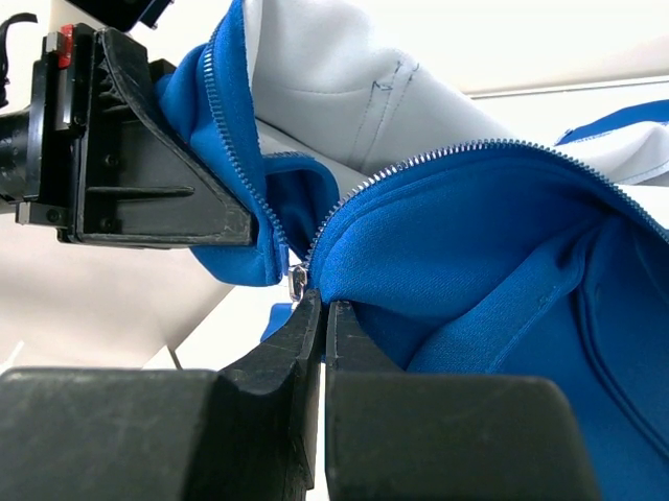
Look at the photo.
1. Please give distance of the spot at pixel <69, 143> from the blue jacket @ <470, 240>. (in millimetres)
183 millimetres
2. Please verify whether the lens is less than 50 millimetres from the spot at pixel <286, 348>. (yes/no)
no
